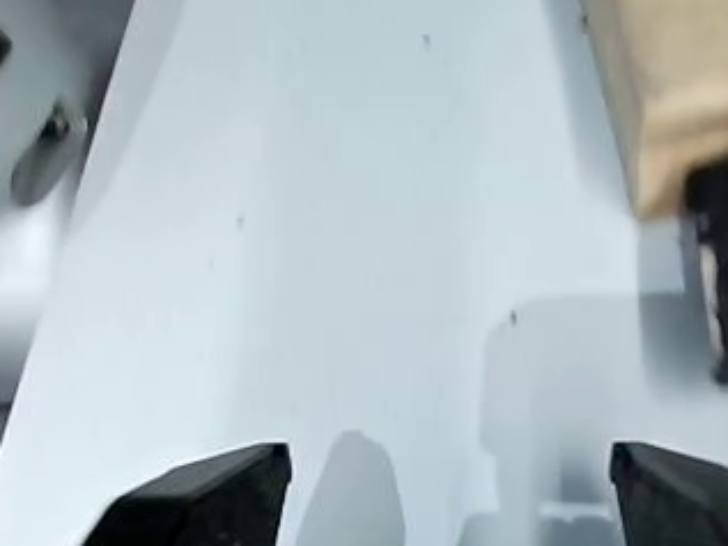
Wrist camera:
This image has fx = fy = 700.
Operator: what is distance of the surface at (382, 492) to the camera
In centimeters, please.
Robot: 12.0
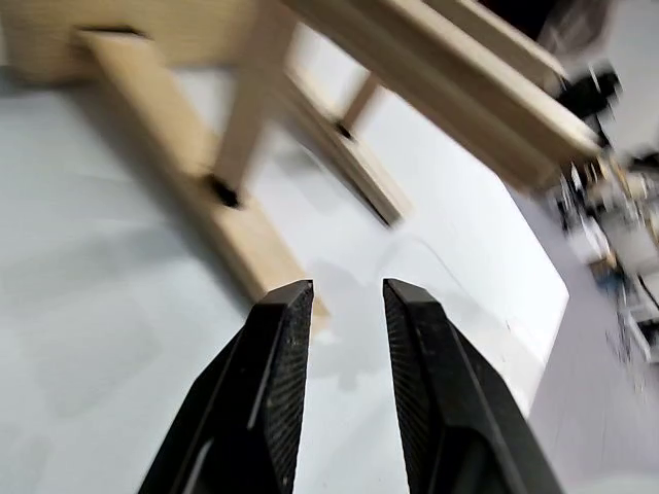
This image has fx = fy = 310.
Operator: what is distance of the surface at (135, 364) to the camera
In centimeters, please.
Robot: 16.1
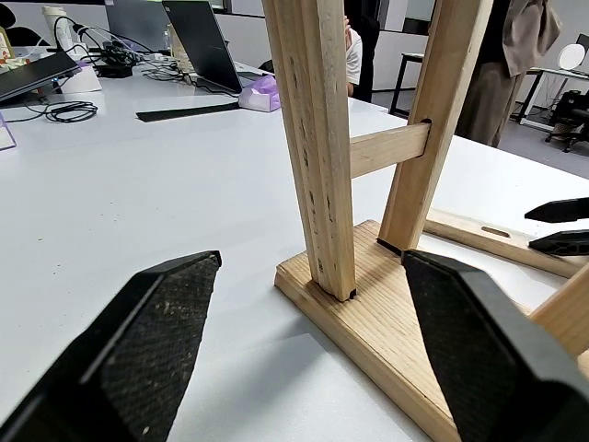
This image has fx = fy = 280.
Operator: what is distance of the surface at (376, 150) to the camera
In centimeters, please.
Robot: 18.4
